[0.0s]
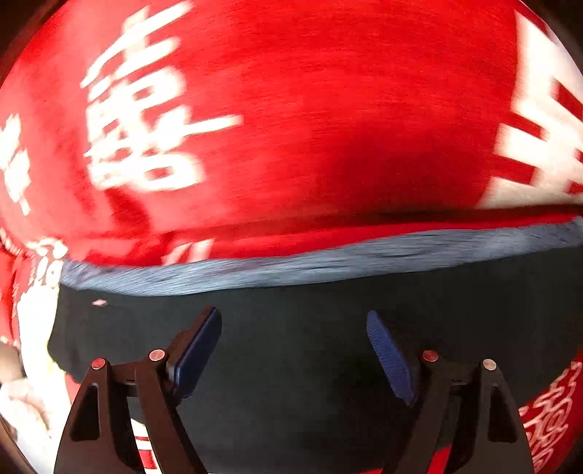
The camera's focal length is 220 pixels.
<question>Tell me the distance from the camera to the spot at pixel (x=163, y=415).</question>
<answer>4.3 cm</answer>
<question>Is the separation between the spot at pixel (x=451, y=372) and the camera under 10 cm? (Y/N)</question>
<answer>Y</answer>
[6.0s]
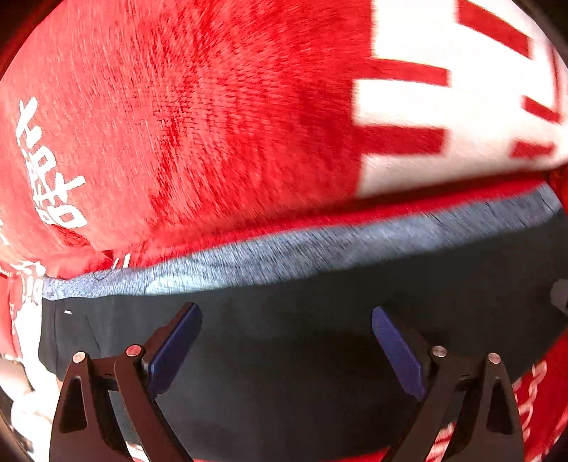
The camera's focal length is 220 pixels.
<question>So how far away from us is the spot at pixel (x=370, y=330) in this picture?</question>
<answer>10.3 cm</answer>
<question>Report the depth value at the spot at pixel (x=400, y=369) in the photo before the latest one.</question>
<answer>6.7 cm</answer>
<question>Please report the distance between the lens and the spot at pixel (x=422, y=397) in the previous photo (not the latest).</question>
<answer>5.0 cm</answer>
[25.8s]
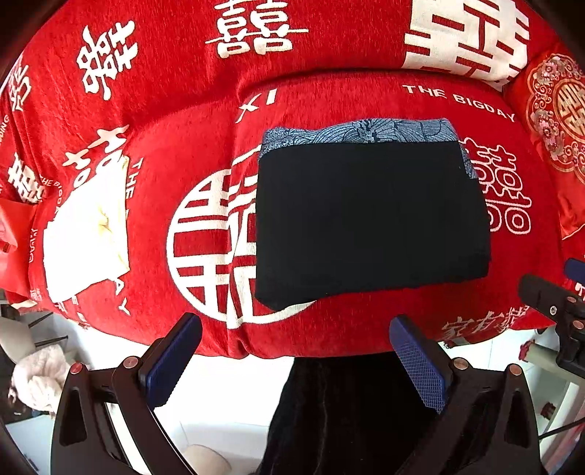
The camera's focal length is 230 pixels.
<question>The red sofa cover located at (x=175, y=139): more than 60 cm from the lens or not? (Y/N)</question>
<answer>N</answer>
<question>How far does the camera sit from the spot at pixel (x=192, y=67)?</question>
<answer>31.0 cm</answer>
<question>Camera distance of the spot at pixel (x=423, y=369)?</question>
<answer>7.2 cm</answer>
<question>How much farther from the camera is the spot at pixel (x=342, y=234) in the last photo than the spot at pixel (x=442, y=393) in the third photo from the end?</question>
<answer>17.6 cm</answer>
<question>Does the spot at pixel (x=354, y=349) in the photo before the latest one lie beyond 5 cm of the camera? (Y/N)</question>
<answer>Y</answer>
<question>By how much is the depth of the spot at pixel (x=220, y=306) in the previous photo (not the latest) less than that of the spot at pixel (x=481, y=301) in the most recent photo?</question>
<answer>12.8 cm</answer>
